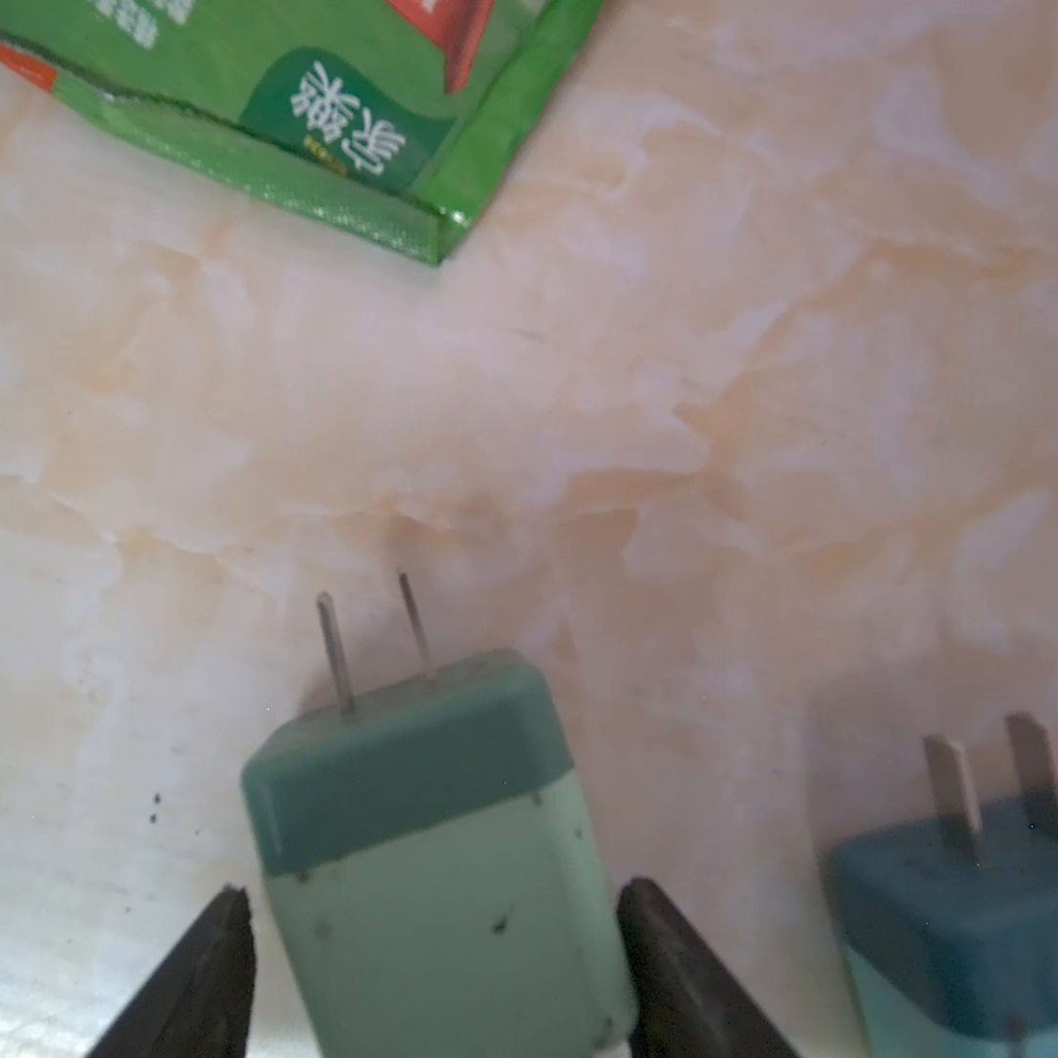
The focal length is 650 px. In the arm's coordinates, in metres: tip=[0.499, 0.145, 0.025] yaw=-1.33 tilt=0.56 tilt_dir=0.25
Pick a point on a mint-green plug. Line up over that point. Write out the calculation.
Mint-green plug: at (437, 903)
Spot straight below the gripper: (426, 919)
Error right in the picture ≈ 0.001 m
Error up in the picture ≈ 0.009 m
Picture right, in the arm's axes = (cos(yaw), sin(yaw)) = (cos(-1.33), sin(-1.33)) = (0.238, -0.971)
Picture up, in the arm's axes = (-sin(yaw), cos(yaw)) = (0.971, 0.238)
Move = error right · picture right + error up · picture up = 0.001 · (0.238, -0.971) + 0.009 · (0.971, 0.238) = (0.009, 0.001) m
Target = tip + move = (0.499, 0.145) + (0.009, 0.001) = (0.508, 0.146) m
Length of the move = √(0.009² + 0.001²) = 0.009 m
Lined up already (within 0.02 m)? 0.009 < 0.02, so yes
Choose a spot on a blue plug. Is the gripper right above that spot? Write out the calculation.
Blue plug: at (1054, 980)
Spot straight below the gripper: (426, 919)
Error right in the picture ≈ 0.076 m
Error up in the picture ≈ 0.000 m
Picture right, in the arm's axes = (cos(yaw), sin(yaw)) = (cos(-1.33), sin(-1.33)) = (0.238, -0.971)
Picture up, in the arm's axes = (-sin(yaw), cos(yaw)) = (0.971, 0.238)
Move = error right · picture right + error up · picture up = 0.076 · (0.238, -0.971) + 0.000 · (0.971, 0.238) = (0.018, -0.074) m
Target = tip + move = (0.499, 0.145) + (0.018, -0.074) = (0.517, 0.071) m
Length of the move = √(0.018² + (-0.074)²) = 0.076 m
Lined up (within 0.02 m)? 0.076 ≥ 0.02, so no
